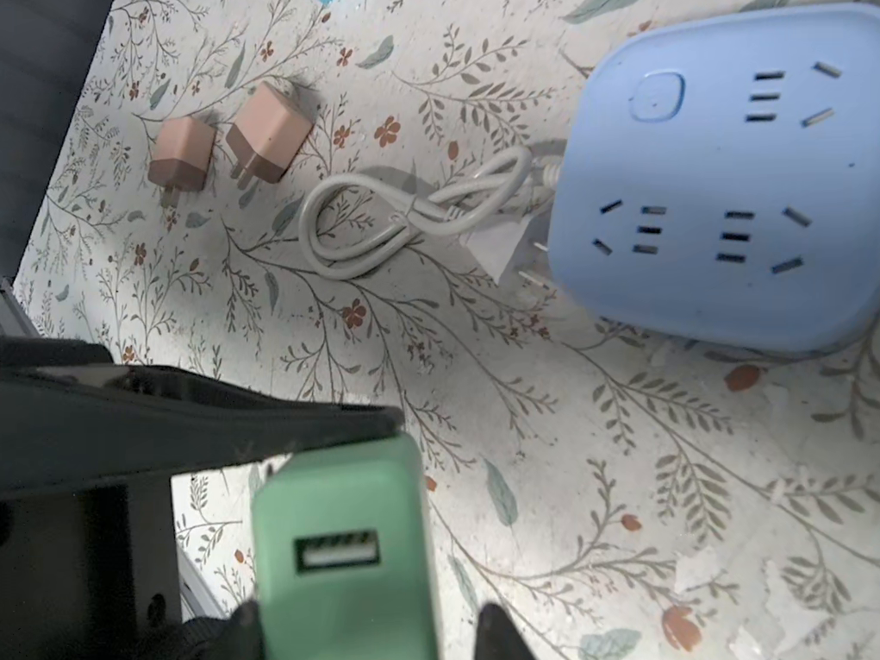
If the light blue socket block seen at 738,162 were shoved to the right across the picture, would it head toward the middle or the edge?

the edge

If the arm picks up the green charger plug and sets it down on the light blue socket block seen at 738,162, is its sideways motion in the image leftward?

no

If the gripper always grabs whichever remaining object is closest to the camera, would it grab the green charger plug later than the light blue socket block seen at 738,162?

no

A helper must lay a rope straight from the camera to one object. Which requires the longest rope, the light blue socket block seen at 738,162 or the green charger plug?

the light blue socket block

